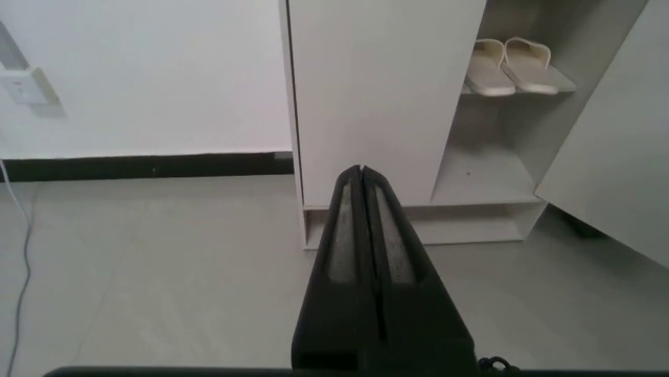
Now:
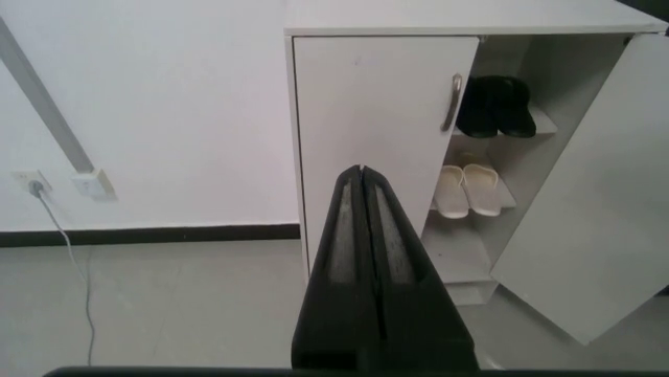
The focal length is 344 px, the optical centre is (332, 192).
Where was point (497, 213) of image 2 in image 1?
[555, 90]
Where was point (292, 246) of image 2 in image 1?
[284, 183]
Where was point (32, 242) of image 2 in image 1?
out of view
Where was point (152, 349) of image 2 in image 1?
[102, 294]
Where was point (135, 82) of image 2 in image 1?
out of view
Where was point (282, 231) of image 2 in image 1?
[273, 164]
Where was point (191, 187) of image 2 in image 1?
[156, 97]
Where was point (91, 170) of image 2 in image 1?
[24, 67]
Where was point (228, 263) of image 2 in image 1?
[205, 199]
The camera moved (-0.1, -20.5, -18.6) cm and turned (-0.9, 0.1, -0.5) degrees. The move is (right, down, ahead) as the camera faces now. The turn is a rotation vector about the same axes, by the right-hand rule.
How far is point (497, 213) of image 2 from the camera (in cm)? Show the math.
Same point in image 1: (555, 90)
Lens distortion: small
With the camera's turn undone = (555, 90) rotated by (0.9, -0.1, 0.5) degrees = (556, 86)
Disparity in y = 86 - 213 = -127 px
Pixels from centre = 86 - 192 = -106 px
Depth = (focal length · move down - pixels from centre · move ahead) / disparity = (344 · (-20.5) - (-106) · (-18.6)) / (-127) = (-7052 - 1971.6) / (-127) = -9023.6 / (-127) = 71.1 cm
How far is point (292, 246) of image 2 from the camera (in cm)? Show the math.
Same point in image 1: (284, 183)
Lens distortion: small
With the camera's turn undone = (284, 183) rotated by (0.9, -0.1, 0.5) degrees = (283, 177)
Disparity in y = 177 - 246 = -69 px
Pixels from centre = 177 - 192 = -15 px
Depth = (focal length · move down - pixels from centre · move ahead) / disparity = (344 · (-20.5) - (-15) · (-18.6)) / (-69) = (-7052 - 279) / (-69) = -7331 / (-69) = 106.2 cm
